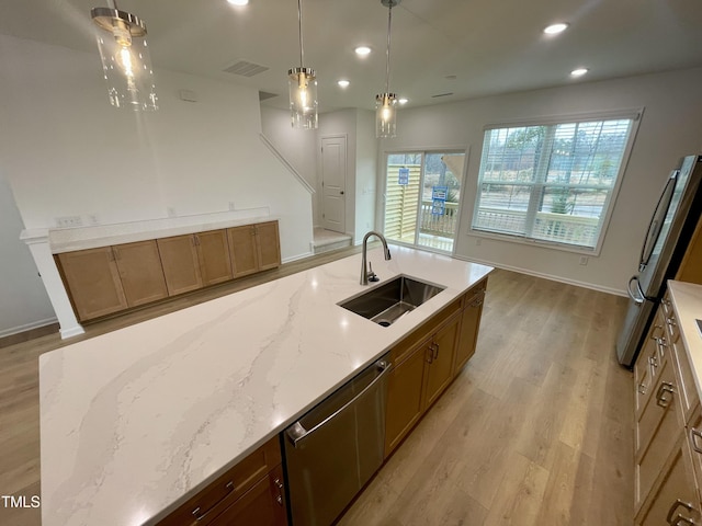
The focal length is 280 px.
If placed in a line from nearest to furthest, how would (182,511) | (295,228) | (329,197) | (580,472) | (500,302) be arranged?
(182,511), (580,472), (500,302), (295,228), (329,197)

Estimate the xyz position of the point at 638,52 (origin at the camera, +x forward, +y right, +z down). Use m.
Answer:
(2.52, 2.56, -1.87)

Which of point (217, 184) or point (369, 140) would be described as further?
point (369, 140)

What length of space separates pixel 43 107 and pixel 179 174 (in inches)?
47.4

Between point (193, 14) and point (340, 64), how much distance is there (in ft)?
4.47

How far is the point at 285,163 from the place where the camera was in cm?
448

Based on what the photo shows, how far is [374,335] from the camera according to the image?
1.29m

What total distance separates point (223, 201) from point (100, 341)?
3084mm

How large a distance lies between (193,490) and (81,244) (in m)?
3.05

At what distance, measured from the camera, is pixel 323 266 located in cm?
217

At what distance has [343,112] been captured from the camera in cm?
534

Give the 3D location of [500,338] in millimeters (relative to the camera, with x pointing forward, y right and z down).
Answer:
(2814, 1487, 746)

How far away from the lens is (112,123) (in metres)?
3.01

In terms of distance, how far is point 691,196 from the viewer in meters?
1.88

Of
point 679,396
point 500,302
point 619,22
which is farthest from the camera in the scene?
point 500,302

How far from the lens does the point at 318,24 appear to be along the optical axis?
2.11 metres

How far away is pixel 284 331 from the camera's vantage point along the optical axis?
4.31 feet

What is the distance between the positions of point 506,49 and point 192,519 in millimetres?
3638

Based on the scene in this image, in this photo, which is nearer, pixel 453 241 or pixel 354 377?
pixel 354 377

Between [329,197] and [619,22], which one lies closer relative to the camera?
[619,22]

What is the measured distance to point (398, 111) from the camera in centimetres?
524

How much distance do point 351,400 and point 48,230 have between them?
3397 mm

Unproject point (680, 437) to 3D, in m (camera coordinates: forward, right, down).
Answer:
(1.11, 1.29, 0.69)
